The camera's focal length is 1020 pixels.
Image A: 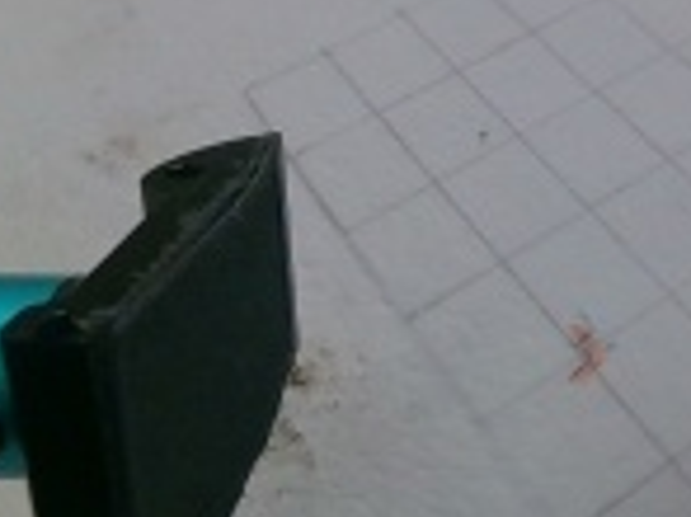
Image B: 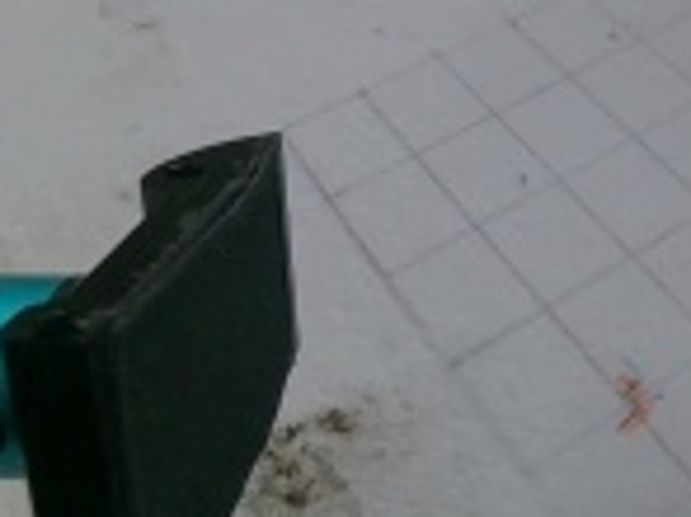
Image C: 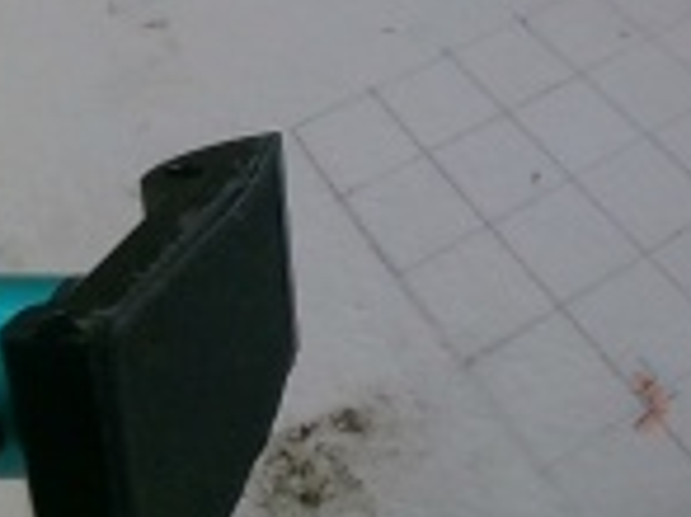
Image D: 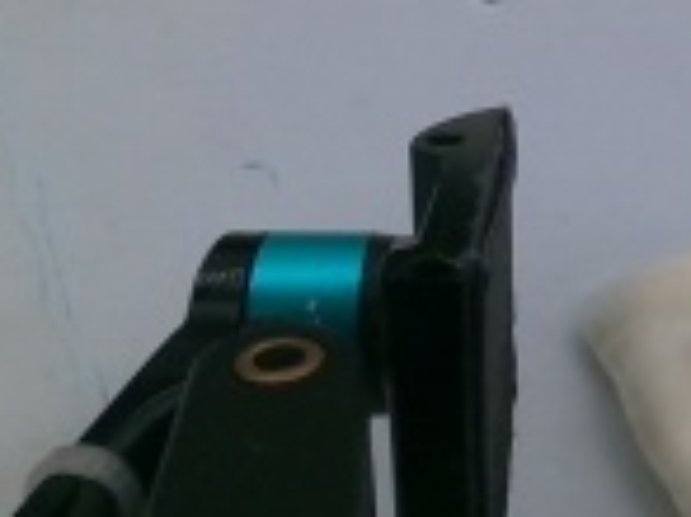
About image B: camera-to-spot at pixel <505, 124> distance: 212 millimetres
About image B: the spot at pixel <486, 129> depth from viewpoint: 212 millimetres
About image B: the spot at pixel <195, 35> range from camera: 250 millimetres
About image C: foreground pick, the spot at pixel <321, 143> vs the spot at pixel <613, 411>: the spot at pixel <613, 411>
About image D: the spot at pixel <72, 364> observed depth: 162 millimetres
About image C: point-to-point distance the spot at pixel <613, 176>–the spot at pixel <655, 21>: 51 millimetres
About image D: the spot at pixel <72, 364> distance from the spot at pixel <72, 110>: 48 millimetres
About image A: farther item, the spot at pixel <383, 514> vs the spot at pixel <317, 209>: the spot at pixel <317, 209>
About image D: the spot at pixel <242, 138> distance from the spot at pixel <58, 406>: 52 millimetres
